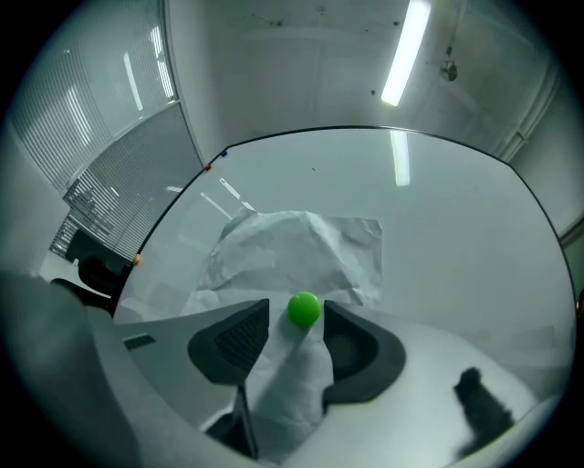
Find the distance between the spot at (267,259) and the camera. Answer in millimeters.
roughly 152 millimetres
delta depth the spot at (255,134) vs the magnet located at (303,310) (millimeters)?
roughly 2112 millimetres
depth of the spot at (356,120) relative to the paper located at (292,251), how much more
Answer in millimeters.
roughly 1378 millimetres
From where this photo was taken, how far away is the spot at (180,284) (millimeters)?
roughly 163 millimetres
Next: the spot at (270,193) or the spot at (391,256), which is closer to the camera?
the spot at (391,256)
How far does the camera sit from the spot at (306,351) (millimeters)?
roughly 95 millimetres
